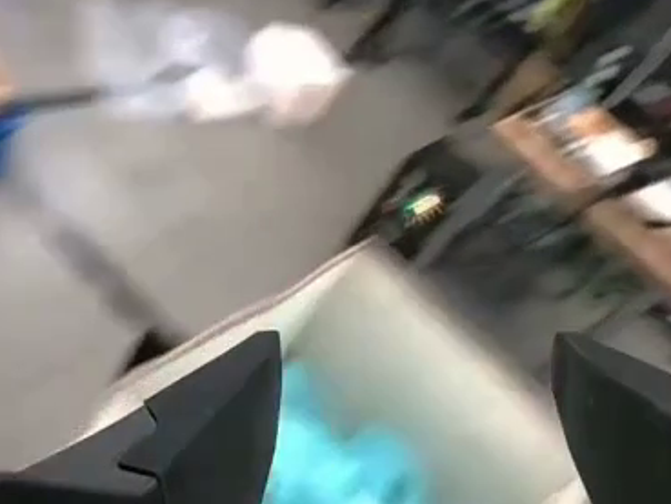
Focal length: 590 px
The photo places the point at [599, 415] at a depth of 9cm.
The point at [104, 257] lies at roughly 170cm from the camera.
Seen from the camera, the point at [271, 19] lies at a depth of 332cm.
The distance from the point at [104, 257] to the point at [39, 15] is 123cm.
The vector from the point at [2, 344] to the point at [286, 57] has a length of 165cm.
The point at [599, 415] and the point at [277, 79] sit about 256cm from each other.
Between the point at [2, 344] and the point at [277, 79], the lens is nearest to the point at [2, 344].
